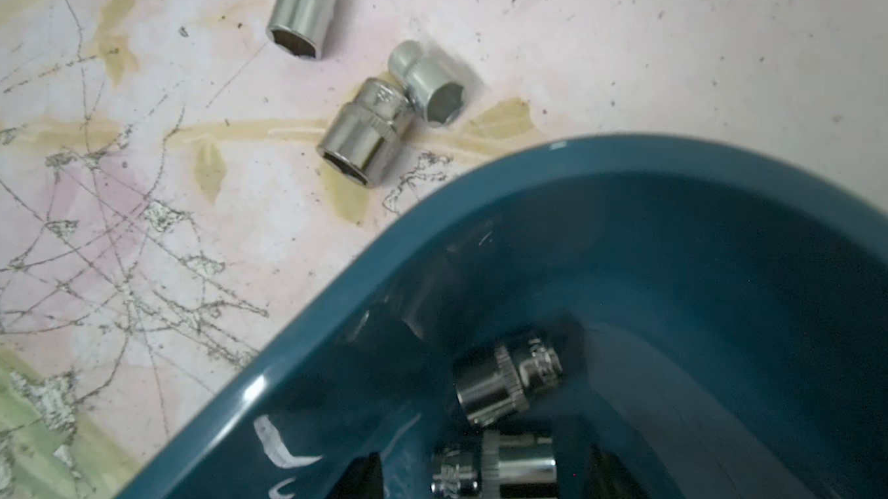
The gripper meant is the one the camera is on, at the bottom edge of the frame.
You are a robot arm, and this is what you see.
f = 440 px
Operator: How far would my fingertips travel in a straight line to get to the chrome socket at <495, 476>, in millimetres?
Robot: 7 millimetres
